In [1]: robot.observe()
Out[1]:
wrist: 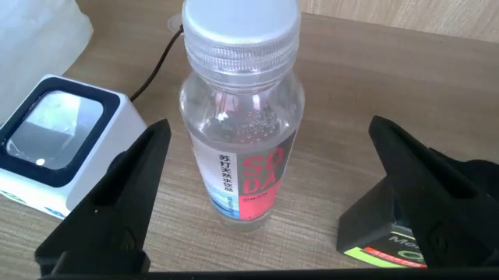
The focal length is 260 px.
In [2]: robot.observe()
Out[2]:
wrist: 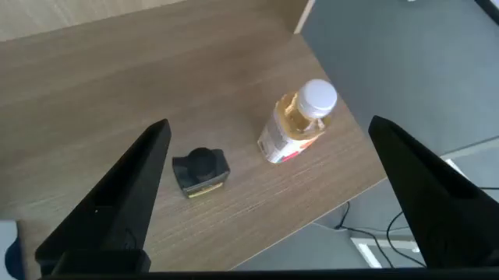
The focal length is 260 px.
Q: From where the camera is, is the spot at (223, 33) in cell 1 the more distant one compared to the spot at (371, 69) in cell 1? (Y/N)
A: N.
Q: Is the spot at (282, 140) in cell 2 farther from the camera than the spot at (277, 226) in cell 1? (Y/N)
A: Y.
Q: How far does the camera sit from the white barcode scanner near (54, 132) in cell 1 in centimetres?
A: Approximately 22.0 centimetres.
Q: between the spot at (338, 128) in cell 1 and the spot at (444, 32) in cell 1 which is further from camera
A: The spot at (444, 32) in cell 1.
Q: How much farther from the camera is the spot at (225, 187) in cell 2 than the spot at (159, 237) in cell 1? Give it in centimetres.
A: 17.5 centimetres.
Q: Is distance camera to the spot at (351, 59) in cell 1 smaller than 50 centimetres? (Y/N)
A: Y.
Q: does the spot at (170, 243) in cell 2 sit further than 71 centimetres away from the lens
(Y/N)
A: N.
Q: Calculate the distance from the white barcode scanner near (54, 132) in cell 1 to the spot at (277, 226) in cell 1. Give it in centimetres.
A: Approximately 21.7 centimetres.
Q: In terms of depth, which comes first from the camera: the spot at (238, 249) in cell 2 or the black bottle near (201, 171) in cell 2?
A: The black bottle near (201, 171) in cell 2.
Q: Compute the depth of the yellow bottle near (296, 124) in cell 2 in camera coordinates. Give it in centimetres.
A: Approximately 30.6 centimetres.
